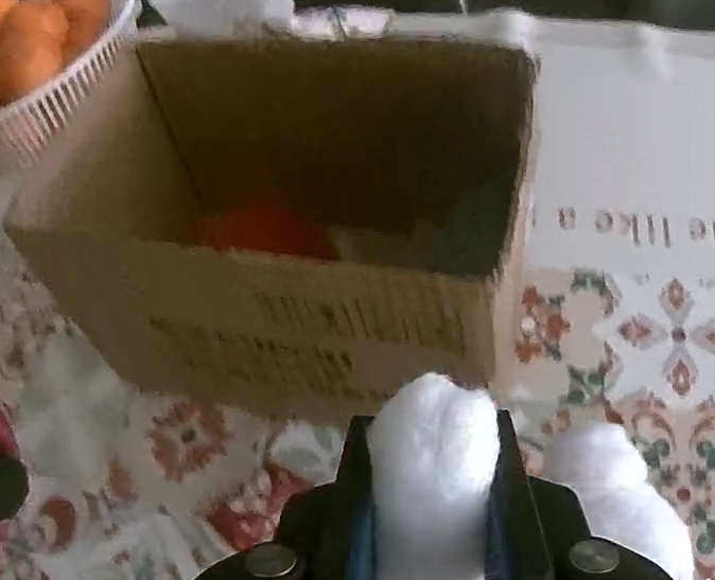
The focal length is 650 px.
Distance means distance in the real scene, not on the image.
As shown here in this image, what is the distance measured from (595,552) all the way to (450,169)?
0.306 m

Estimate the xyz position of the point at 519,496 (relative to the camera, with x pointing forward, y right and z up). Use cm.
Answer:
(9.0, 2.3, -3.0)

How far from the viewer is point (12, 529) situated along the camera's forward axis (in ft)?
1.148

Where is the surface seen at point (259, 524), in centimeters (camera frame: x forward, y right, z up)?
(31.5, -5.1, -11.9)

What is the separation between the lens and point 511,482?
0.094m

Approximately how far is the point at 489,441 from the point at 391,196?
0.304 meters

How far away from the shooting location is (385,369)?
274 mm

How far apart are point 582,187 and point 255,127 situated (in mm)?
224

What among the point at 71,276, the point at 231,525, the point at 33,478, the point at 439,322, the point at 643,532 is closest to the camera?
the point at 643,532

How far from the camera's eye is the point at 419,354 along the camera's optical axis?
0.843 feet

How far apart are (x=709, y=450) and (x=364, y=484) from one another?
28.5 centimetres

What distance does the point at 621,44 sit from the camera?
1.709 ft

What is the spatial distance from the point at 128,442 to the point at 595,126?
0.396 metres

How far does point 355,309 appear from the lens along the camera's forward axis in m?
0.241

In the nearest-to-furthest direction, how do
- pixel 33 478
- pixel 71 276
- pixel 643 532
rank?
pixel 643 532 → pixel 71 276 → pixel 33 478

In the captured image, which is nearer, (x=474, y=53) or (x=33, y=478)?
(x=474, y=53)

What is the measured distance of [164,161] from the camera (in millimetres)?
407

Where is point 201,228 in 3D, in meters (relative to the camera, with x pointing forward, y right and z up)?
(0.456, -0.112, 0.043)

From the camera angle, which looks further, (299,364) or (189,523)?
(189,523)

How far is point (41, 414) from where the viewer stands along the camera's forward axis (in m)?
0.395

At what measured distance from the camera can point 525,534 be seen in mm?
81

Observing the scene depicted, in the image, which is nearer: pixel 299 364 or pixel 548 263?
pixel 299 364

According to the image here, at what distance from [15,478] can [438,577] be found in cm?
10.5
